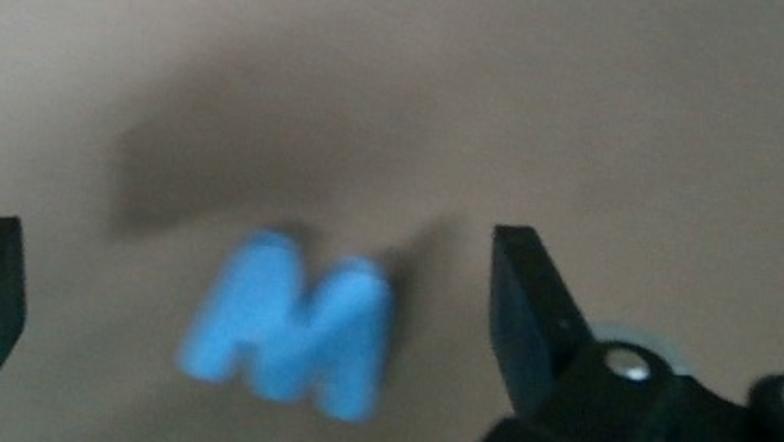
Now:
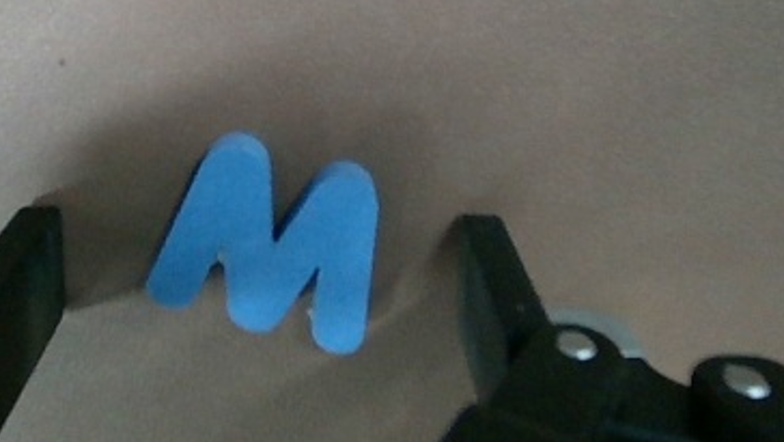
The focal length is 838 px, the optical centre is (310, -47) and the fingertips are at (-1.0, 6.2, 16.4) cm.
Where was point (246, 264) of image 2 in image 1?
[267, 341]
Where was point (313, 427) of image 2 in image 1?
out of view
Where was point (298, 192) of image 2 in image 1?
[317, 282]
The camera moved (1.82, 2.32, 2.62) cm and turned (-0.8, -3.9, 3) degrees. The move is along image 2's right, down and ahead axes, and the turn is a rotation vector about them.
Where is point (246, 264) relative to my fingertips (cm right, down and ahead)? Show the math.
Match in image 1: (267, 341)
Lens distortion: small
With the camera's turn undone = (267, 341) rotated by (0.8, 3.9, -3) degrees = (344, 327)
Parallax in x = 344 - 246 = 98 px
Pixels from centre = 344 - 310 = 34 px
Depth = (focal length * move right - pixels from centre * move ahead) / parallax = (838 * 1.82 - 34 * 2.62) / 98 = (1525.16 - 89.08) / 98 = 1436.08 / 98 = 14.7 cm
Right of the camera = (x - centre x) * depth / focal length = (246 - 310) * 14.7 / 838 = -1.1 cm
Down from the camera = (y - centre y) * depth / focal length = (264 - (-47)) * 14.7 / 838 = 5.5 cm
From the fingertips = (right, down, depth) - fingertips = (-1.1, 5.5, 14.7) - (-1.0, 6.2, 16.4) = (-0.1, -0.7, -1.7) cm
If I closed now, would that point be between the fingertips? yes
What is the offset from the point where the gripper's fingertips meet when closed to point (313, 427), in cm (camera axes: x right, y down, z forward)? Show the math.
Match in image 1: out of view, so can't triangulate
Estimated depth ≈ 15.0 cm
Right of the camera = (x - centre x) * depth / focal length = (313 - 310) * 15.0 / 838 = 0.1 cm
Down from the camera = (y - centre y) * depth / focal length = (427 - (-47)) * 15.0 / 838 = 8.5 cm
From the fingertips = (right, down, depth) - fingertips = (0.1, 8.5, 15.0) - (-1.0, 6.2, 16.4) = (1.1, 2.3, -1.4) cm
If I closed now, would that point be between the fingertips? no
